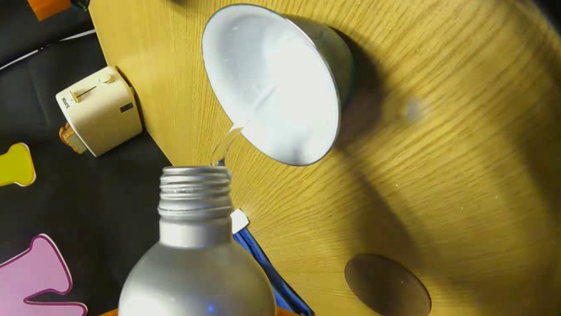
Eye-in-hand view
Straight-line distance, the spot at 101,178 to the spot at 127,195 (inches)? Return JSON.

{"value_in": 3.4}

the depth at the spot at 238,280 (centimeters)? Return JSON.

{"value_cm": 8.5}

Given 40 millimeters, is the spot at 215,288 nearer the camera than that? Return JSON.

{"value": false}

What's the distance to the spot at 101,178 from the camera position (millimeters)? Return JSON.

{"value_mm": 536}

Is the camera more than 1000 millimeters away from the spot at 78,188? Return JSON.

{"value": false}

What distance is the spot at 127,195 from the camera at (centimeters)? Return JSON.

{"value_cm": 54.1}

